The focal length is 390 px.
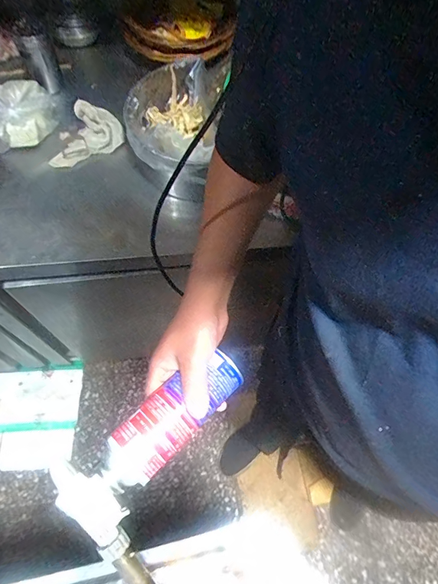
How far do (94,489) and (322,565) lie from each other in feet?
3.549

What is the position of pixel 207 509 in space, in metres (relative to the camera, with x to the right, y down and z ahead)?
(-0.036, 0.689, 1.223)

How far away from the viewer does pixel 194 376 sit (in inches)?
16.98

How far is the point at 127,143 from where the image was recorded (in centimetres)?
87.5

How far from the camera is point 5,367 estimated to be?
4.492 feet

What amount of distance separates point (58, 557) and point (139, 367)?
0.604 meters

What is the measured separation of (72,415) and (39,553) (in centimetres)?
40.2

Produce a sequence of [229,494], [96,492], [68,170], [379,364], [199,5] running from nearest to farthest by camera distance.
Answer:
[379,364], [96,492], [68,170], [199,5], [229,494]

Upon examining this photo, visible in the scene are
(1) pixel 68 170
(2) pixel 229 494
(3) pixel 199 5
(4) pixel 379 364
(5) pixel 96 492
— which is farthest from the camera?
(2) pixel 229 494

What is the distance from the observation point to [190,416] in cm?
43.2

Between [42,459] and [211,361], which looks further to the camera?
[42,459]

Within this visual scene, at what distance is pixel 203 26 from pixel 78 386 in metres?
1.212

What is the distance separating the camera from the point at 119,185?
88.5 centimetres

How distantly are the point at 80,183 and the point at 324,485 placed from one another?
1.170 metres

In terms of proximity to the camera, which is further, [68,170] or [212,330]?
[68,170]

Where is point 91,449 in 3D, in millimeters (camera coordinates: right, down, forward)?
(-432, 534, 1309)

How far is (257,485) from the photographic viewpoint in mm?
1238

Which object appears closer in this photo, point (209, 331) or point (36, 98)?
point (209, 331)

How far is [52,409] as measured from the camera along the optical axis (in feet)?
4.438

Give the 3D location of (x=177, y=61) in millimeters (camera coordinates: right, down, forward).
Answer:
(-92, -510, 856)

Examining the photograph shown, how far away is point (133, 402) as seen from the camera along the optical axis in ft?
4.465

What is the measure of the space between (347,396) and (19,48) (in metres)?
1.130

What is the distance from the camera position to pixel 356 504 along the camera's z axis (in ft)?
4.107
